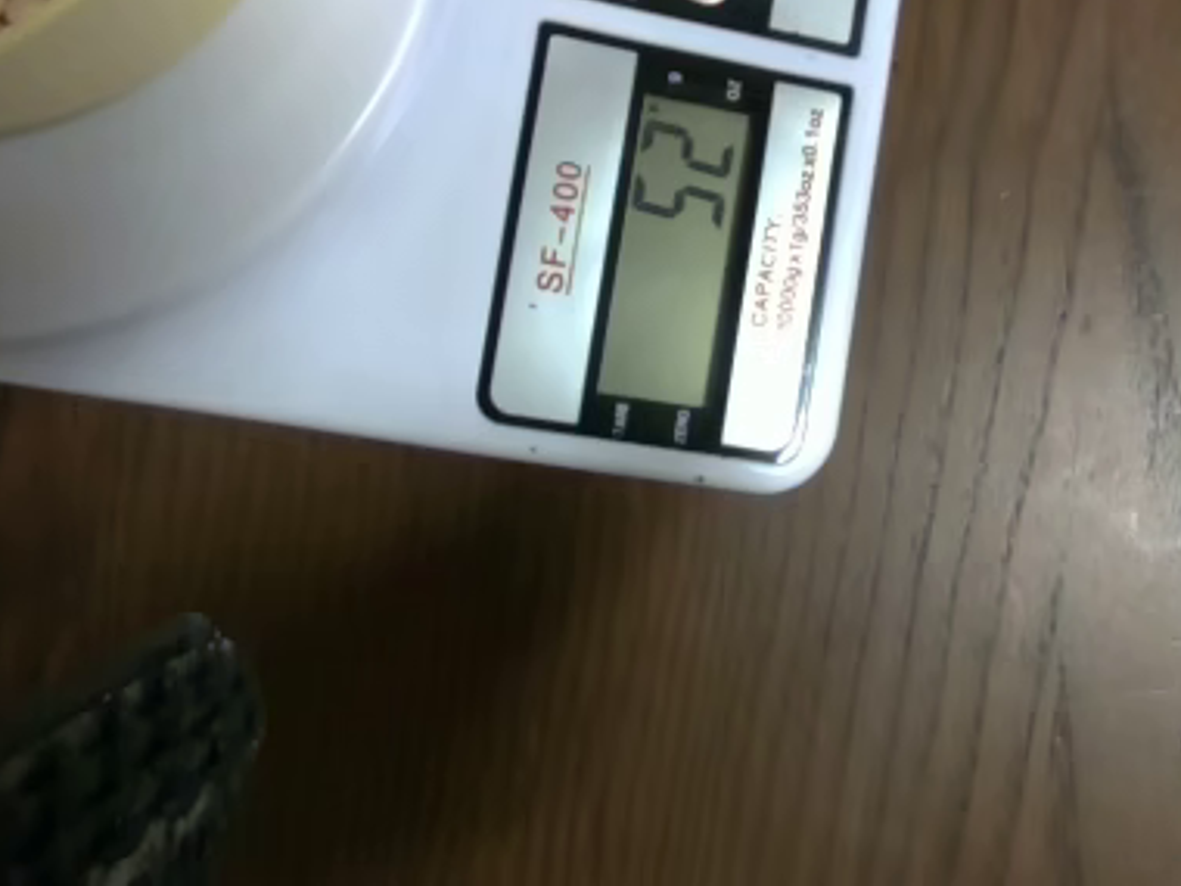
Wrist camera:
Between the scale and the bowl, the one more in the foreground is the bowl.
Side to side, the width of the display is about 1.9 centimetres.
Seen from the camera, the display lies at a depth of 17.5 centimetres.
